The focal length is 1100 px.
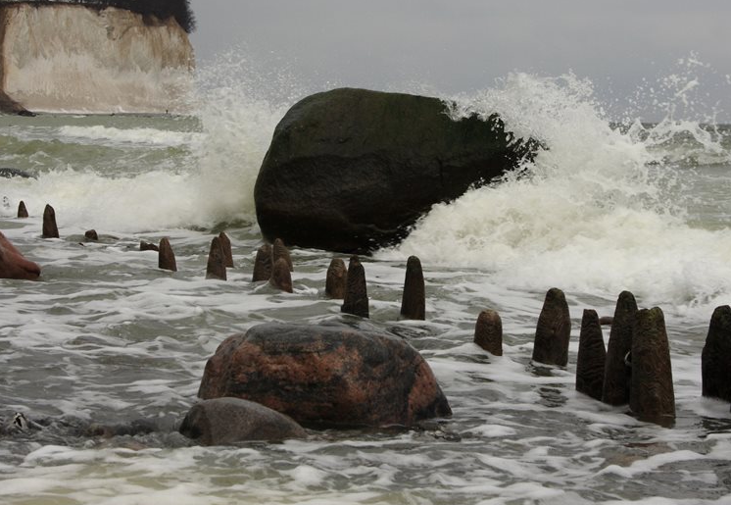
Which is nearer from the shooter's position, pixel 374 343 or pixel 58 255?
pixel 374 343

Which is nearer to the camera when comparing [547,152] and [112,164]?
[547,152]

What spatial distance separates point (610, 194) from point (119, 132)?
30.8m

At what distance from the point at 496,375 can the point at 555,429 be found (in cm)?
113

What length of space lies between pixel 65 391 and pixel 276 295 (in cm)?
316

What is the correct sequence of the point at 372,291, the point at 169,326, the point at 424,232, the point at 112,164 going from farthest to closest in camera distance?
1. the point at 112,164
2. the point at 424,232
3. the point at 372,291
4. the point at 169,326

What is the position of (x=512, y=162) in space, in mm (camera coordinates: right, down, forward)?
(1731, -1058, 12838)

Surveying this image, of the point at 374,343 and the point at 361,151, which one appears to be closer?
the point at 374,343

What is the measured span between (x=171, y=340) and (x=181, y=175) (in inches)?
415

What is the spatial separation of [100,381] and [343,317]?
2151mm

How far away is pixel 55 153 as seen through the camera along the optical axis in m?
27.5

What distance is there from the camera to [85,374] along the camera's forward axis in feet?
20.4

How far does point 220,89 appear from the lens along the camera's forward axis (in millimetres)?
16026

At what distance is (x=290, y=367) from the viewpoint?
17.4 feet

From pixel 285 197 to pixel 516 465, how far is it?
7977 mm

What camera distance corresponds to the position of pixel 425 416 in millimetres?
5478

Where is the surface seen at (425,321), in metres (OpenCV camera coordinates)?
(0.44, 0.50, 8.04)

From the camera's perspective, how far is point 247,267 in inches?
419

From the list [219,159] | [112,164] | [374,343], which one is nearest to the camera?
[374,343]

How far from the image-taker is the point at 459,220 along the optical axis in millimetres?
12078

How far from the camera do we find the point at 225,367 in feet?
17.8

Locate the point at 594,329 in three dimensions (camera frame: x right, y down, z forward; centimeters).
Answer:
(126, 43, 607)

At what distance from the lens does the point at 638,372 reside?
558cm
